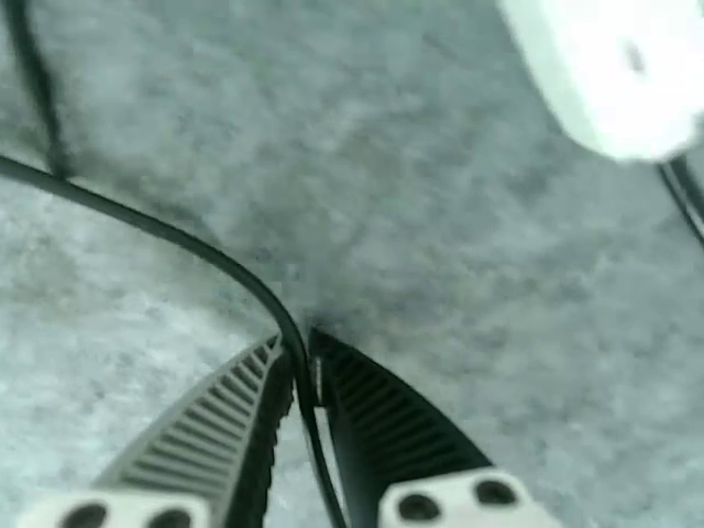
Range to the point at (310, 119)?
10.0 cm.
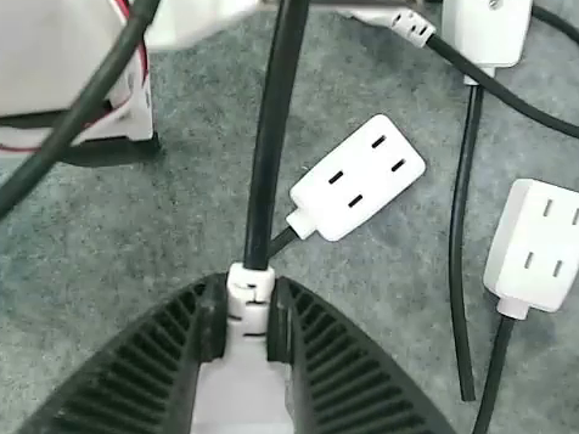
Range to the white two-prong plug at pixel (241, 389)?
12.3 cm.
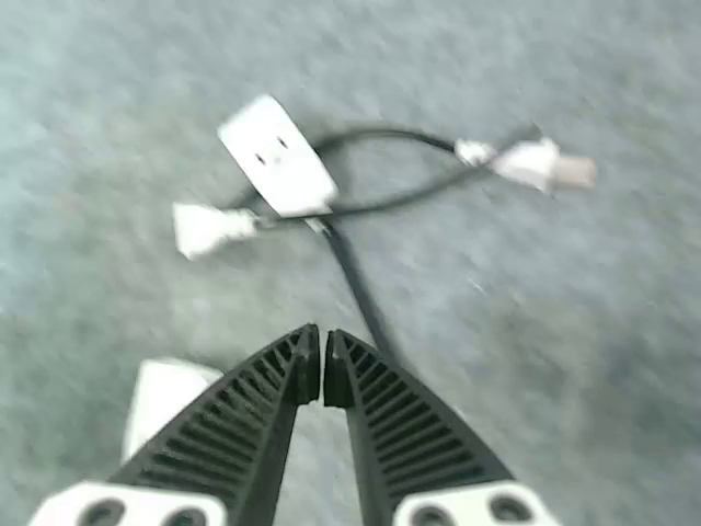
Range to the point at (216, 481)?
8.0 cm.
